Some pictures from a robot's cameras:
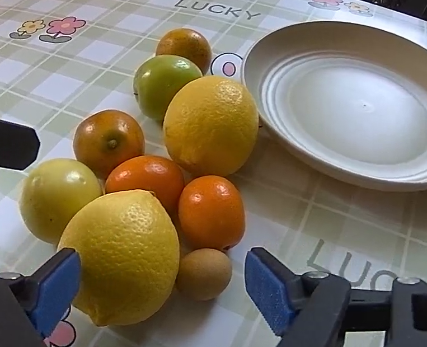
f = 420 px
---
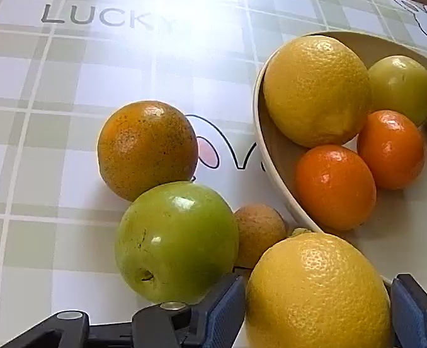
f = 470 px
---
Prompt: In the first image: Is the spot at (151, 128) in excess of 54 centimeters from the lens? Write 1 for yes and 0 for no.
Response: 0

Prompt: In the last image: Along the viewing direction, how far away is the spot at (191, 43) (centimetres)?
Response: 28.3 centimeters

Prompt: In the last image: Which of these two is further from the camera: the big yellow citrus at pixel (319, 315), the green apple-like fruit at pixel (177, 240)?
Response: the green apple-like fruit

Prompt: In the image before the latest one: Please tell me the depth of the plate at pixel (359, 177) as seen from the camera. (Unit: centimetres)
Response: 22.7 centimeters

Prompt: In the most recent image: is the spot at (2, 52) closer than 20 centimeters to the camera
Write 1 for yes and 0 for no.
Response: 0

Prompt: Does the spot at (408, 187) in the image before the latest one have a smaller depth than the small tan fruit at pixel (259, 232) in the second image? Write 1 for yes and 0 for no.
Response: 0

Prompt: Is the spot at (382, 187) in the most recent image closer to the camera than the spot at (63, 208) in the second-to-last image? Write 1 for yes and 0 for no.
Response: 0

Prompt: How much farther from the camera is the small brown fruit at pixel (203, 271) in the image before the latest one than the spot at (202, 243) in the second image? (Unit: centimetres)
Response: 3.0 centimeters

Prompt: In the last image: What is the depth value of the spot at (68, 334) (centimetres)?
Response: 8.9 centimeters

